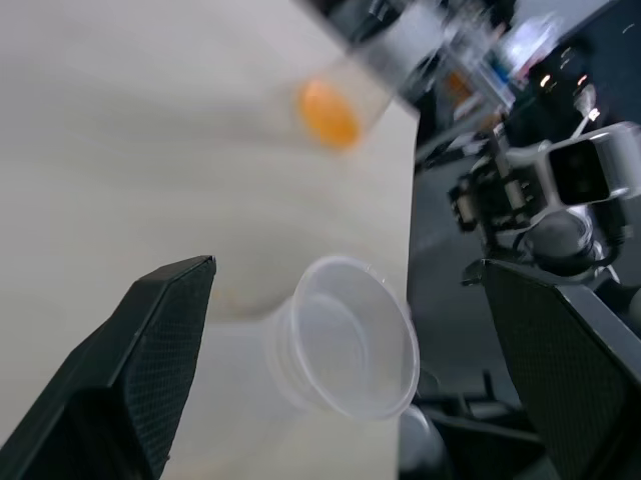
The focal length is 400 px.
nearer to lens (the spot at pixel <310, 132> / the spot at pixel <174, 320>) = The spot at pixel <174, 320>.
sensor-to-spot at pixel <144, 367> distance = 6 cm.
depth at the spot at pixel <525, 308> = 8 cm.
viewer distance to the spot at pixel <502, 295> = 9 cm.
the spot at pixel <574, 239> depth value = 37 cm.
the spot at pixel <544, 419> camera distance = 8 cm.
